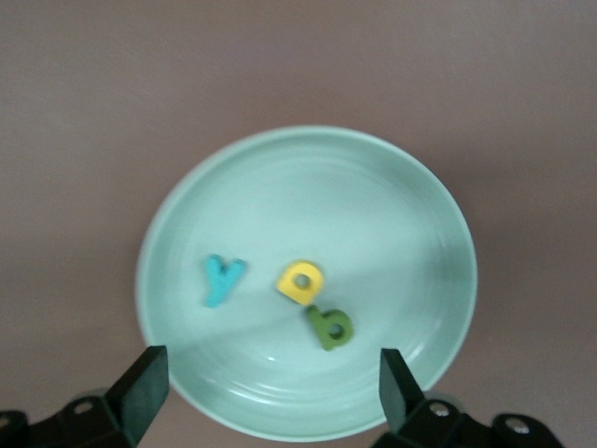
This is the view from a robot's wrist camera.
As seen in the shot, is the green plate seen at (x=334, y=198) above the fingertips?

yes

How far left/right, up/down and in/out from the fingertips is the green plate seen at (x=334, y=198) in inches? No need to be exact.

right: 1 / up: 3 / forward: 2

